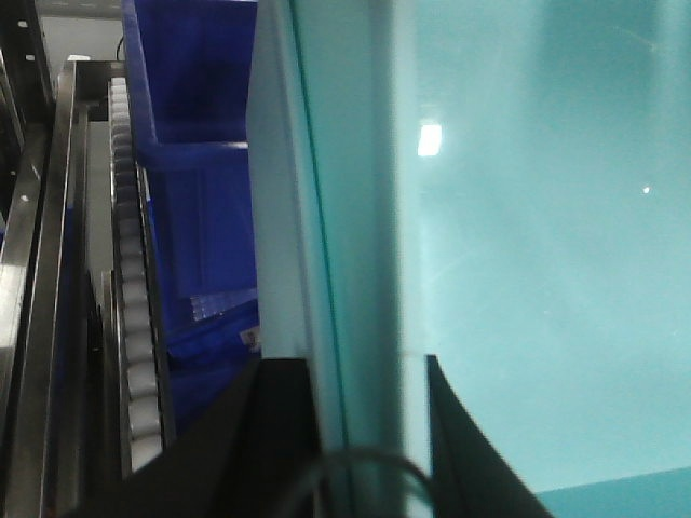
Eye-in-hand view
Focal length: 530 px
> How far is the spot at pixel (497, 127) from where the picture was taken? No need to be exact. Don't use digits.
twenty centimetres
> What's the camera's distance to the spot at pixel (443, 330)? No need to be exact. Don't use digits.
twenty centimetres
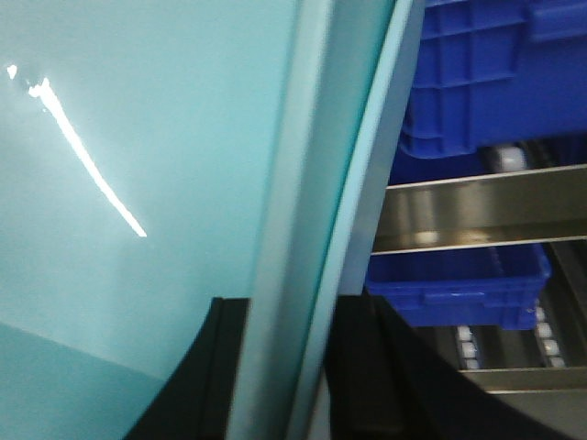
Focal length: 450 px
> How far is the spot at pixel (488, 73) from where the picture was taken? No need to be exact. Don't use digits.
thirty-nine centimetres
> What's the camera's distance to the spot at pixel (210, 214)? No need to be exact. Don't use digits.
nineteen centimetres
